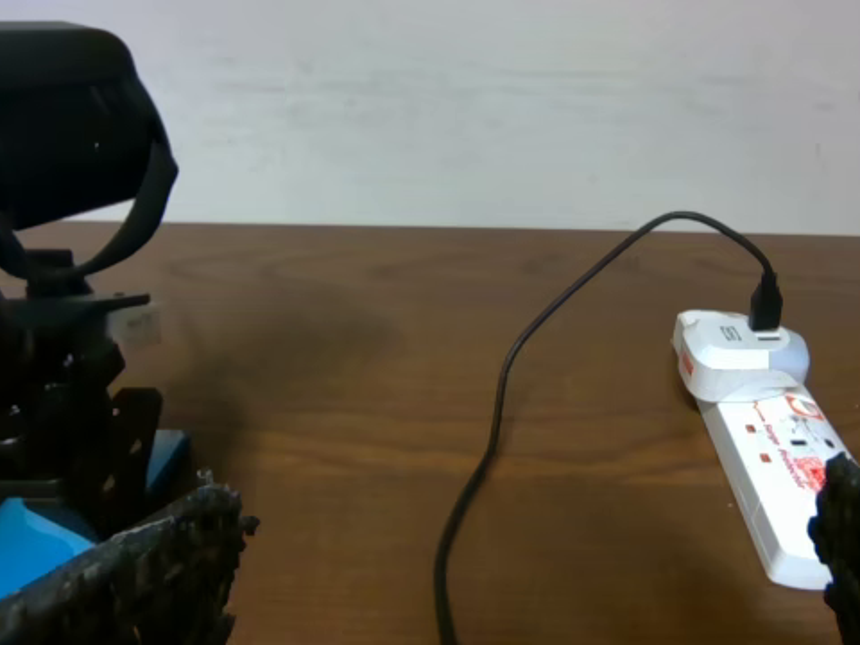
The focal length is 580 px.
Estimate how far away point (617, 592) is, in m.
0.265
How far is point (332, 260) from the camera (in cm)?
55.1
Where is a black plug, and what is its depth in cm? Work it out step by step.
Position in the image: (767, 301)
Opposite edges: (765, 273), (765, 330)
Apparent span = 330 − 273 = 57 px
True span ≈ 3.4 cm
Distance = focal length × true span / apparent span = 580 × 3.4 / 57 = 34.6 cm
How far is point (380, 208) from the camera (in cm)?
60.9
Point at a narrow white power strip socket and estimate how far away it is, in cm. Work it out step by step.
Position in the image: (774, 438)
Opposite edges: (721, 464), (826, 418)
Apparent span = √((826 − 721)² + (464 − 418)²) = 115 px
True span ≈ 6.7 cm
Distance = focal length × true span / apparent span = 580 × 6.7 / 115 = 33.8 cm
